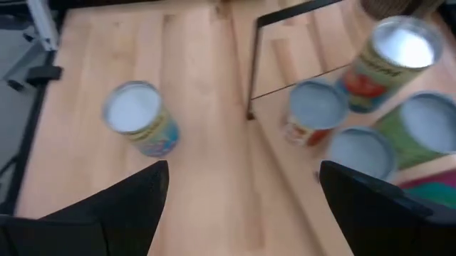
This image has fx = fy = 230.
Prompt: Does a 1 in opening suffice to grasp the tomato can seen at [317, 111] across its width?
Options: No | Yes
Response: No

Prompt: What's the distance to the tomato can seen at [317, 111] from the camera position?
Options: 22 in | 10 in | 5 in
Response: 10 in

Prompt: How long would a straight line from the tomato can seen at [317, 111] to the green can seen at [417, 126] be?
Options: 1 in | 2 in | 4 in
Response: 4 in

